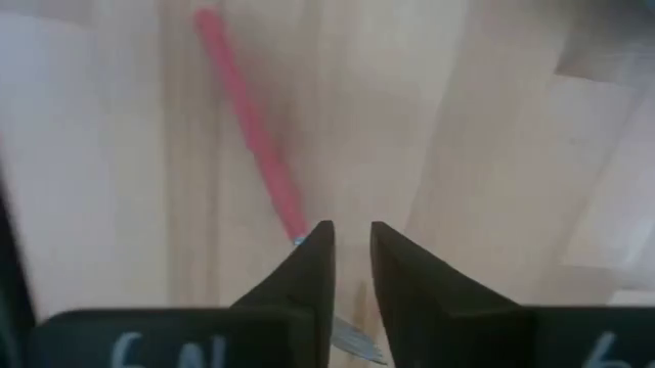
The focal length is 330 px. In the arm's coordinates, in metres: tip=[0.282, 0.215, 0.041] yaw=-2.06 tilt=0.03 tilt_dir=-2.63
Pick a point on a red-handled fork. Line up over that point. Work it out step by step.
Red-handled fork: pixel (251, 133)
Spot straight below the gripper: (345, 183)
Offset right in the image ≈ -0.041 m
Offset up in the image ≈ 0.024 m
Image right, in the arm's axes = (cos(yaw), sin(yaw)) = (cos(-2.06), sin(-2.06)) = (-0.470, -0.883)
Image up, in the arm's axes = (-sin(yaw), cos(yaw)) = (0.883, -0.470)
Move = offset right · image right + offset up · image up = -0.041 · (-0.470, -0.883) + 0.024 · (0.883, -0.470) = (0.040, 0.025) m
New position = tip + move = (0.282, 0.215) + (0.040, 0.025) = (0.322, 0.240) m
Length of the move = √(0.040² + 0.025²) = 0.047 m
Already lined up (within 0.02 m)? 0.047 ≥ 0.02, so no
